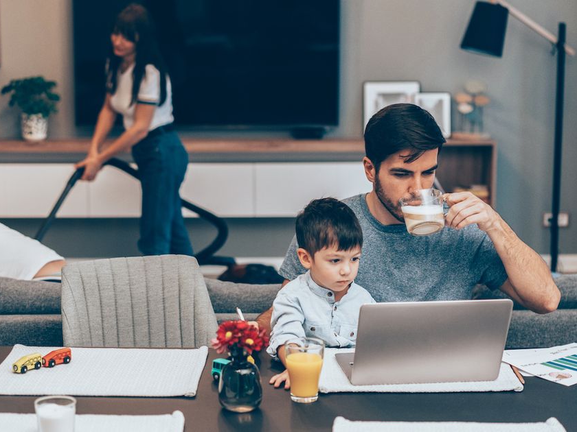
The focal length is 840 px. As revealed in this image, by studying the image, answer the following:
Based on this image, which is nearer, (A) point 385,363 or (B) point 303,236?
(A) point 385,363

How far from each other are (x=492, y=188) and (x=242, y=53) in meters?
1.63

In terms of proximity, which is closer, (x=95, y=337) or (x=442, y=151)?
(x=95, y=337)

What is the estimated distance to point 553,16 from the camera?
502 centimetres

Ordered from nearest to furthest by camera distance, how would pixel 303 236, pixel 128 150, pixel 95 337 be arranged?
pixel 303 236 < pixel 95 337 < pixel 128 150

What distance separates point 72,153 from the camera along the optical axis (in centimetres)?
479

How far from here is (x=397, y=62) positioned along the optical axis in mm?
4987

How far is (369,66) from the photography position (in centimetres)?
499

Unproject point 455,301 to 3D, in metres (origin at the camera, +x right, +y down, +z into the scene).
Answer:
(0.28, 0.14, 1.40)

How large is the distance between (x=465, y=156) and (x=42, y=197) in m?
2.46

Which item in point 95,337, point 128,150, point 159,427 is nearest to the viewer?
point 159,427

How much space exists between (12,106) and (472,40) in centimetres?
266

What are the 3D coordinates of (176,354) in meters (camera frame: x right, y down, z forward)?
(-0.22, 0.28, 1.66)

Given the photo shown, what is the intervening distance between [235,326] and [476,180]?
3805 mm

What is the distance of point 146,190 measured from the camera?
403cm

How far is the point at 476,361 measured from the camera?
149cm

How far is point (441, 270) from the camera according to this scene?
195 centimetres

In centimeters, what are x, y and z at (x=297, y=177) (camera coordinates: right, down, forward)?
(5, -22, 482)

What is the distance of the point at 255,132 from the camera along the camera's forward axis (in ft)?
16.5

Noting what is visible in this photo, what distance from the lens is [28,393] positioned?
1.44 meters

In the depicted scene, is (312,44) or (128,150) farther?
(312,44)

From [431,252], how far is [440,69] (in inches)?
128

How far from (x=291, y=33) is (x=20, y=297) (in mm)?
3096
